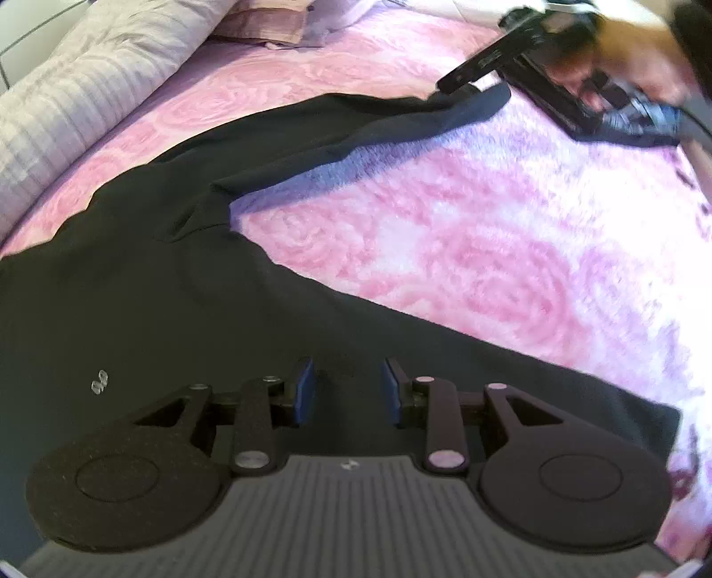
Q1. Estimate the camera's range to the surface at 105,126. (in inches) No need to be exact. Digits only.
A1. 12

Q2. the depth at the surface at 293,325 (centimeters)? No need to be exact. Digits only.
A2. 18

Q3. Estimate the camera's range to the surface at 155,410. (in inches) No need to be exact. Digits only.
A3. 3

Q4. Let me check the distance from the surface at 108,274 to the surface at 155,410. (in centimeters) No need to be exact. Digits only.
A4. 19

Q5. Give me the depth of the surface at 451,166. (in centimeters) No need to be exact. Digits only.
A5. 29

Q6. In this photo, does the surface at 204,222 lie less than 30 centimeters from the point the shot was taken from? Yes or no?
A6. Yes

